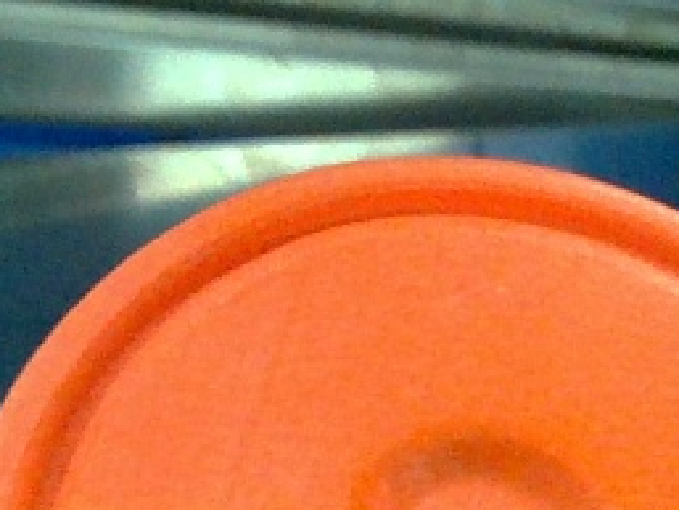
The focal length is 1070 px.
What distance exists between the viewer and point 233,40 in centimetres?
47.2

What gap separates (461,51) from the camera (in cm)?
51.7

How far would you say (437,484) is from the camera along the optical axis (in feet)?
0.246

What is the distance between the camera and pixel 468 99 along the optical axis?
515 millimetres

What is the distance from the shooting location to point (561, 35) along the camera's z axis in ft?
1.806

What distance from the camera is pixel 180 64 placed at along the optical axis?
46.6cm

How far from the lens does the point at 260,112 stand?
48.8 cm

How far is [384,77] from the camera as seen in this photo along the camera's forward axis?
49.4cm

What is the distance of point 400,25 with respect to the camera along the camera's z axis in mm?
524
